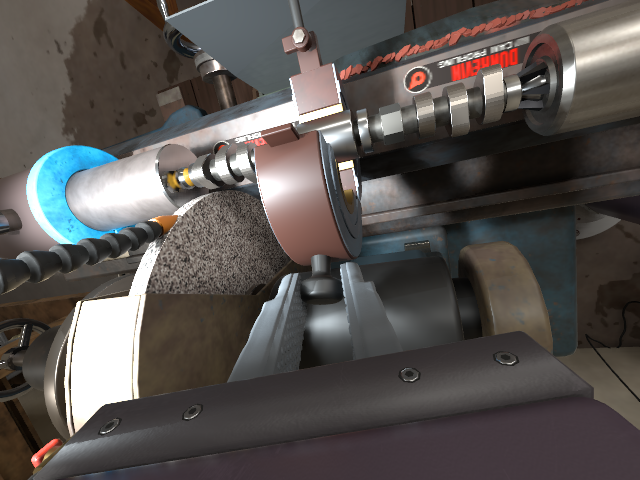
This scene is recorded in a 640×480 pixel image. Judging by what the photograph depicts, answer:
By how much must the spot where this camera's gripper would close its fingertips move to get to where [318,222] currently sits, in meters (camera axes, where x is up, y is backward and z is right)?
(0.039, 0.032, -0.003)

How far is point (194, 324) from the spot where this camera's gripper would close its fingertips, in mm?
93

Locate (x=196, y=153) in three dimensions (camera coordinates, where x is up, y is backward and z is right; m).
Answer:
(0.107, -0.349, -0.153)

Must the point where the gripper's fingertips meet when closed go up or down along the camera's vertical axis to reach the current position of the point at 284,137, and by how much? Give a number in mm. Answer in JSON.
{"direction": "up", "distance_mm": 81}

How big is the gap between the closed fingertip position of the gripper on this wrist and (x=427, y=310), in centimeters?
8.9

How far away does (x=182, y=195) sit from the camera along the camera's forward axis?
10.84 inches

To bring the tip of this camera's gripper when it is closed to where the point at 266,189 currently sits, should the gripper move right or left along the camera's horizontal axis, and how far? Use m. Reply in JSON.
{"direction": "left", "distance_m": 0.031}

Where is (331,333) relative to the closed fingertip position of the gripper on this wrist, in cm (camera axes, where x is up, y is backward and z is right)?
(-4.8, -5.2, 0.7)

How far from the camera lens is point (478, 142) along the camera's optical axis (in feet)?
0.964

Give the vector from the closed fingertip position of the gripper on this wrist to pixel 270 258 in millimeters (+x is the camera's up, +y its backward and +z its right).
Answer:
(6, -174, -65)

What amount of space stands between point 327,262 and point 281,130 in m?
0.079

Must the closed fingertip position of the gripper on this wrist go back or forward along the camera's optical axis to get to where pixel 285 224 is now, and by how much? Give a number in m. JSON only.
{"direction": "back", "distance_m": 0.027}

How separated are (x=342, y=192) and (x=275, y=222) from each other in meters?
0.047

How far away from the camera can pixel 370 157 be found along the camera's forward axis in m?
0.305

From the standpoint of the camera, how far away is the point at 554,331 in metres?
0.571

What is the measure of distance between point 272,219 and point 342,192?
4.8cm

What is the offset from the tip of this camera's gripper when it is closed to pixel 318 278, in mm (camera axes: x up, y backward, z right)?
(8, 23, -3)

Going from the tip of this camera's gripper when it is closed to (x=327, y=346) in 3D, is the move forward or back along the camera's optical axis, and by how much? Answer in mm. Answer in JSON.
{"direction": "forward", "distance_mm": 53}

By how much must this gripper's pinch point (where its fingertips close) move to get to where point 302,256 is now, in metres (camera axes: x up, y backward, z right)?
(0.019, 0.009, -0.013)

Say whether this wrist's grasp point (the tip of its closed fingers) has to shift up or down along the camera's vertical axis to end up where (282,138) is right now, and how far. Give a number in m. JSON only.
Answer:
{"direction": "up", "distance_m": 0.080}
